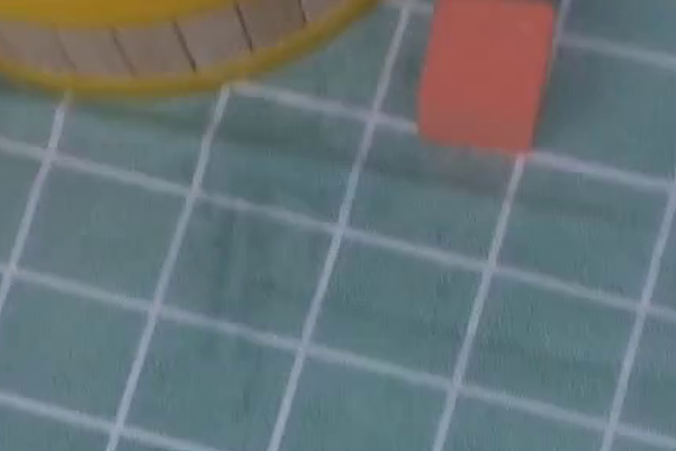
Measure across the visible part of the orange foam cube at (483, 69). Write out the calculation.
Actual size ≈ 3.5 cm
Edge pixels: (426, 61), (544, 79)
Size in the image = √((544 - 426)² + (79 - 61)²) = 119 px
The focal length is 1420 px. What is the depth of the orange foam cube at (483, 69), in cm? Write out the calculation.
Distance = focal length × actual size / size in the image = 1420 × 3.5 / 119 = 41.8 cm
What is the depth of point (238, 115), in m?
0.464
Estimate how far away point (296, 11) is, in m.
0.435
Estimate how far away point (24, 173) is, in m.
0.470
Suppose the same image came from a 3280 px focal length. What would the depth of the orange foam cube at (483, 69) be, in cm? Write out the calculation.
Distance = focal length × actual size / size in the image = 3280 × 3.5 / 119 = 96.5 cm
